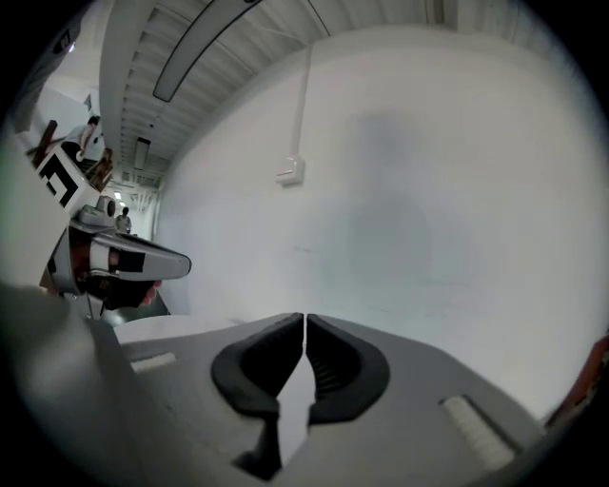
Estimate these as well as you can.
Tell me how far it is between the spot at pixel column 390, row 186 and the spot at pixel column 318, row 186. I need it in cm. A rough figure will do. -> Roughly 21 centimeters.
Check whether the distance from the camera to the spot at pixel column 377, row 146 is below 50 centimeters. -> Yes.
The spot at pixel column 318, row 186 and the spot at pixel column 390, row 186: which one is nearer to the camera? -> The spot at pixel column 390, row 186.
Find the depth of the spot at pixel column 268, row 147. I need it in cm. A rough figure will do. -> Roughly 55 centimeters.
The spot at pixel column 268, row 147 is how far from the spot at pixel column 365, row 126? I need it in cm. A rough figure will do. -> Roughly 40 centimeters.
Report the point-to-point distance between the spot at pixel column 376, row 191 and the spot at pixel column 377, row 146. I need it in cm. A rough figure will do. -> Roughly 14 centimeters.
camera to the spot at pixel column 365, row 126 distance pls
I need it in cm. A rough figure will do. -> Roughly 36 centimeters.
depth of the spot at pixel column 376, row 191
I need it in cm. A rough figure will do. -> Roughly 35 centimeters.
